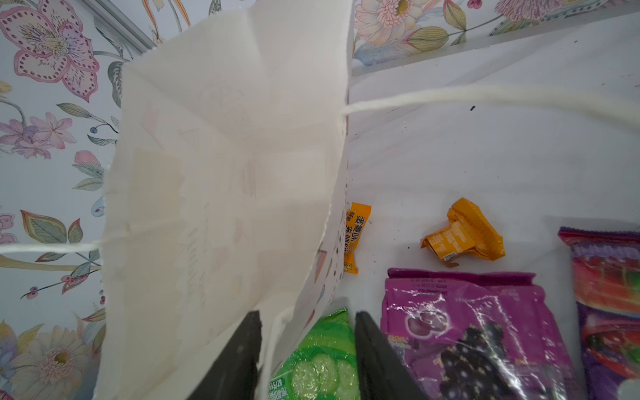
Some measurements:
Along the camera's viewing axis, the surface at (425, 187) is 34.3 cm out.
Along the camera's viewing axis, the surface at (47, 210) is 41.9 cm out.
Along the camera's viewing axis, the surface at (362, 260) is 34.4 cm out.
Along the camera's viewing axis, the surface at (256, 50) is 13.1 cm out.
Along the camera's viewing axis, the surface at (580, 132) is 29.4 cm out.
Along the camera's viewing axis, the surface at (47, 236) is 42.2 cm out.
